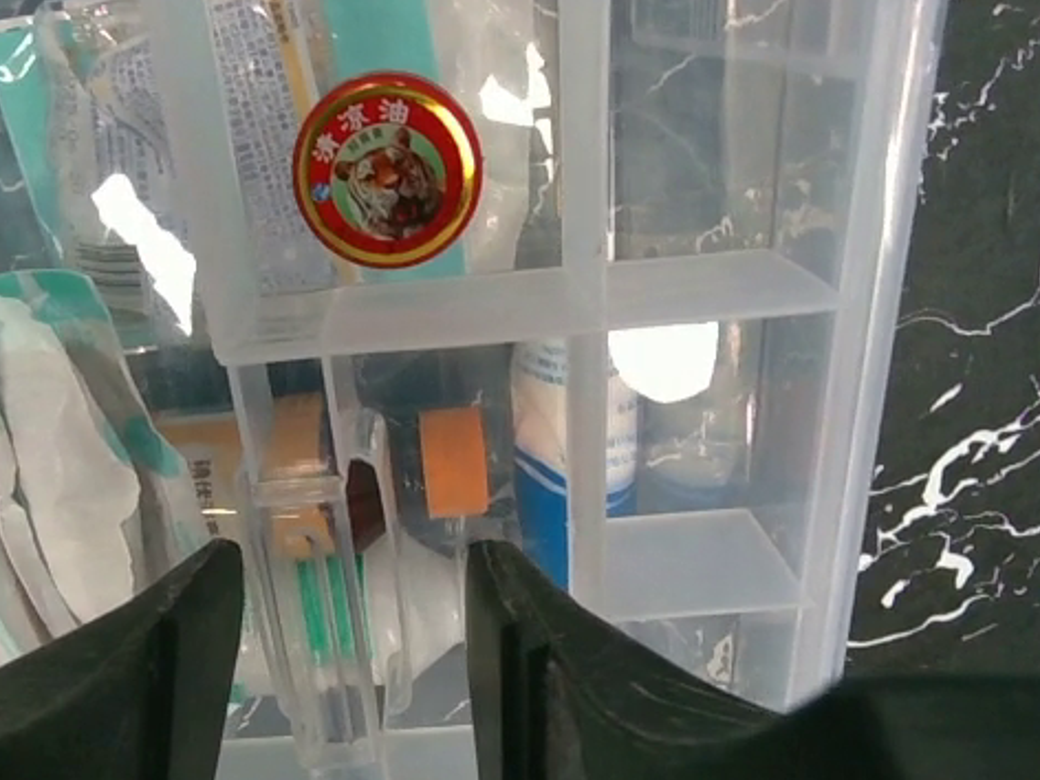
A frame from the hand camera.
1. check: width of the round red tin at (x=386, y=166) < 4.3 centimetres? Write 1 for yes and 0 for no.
1
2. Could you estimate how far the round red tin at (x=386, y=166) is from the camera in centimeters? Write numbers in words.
Eleven centimetres
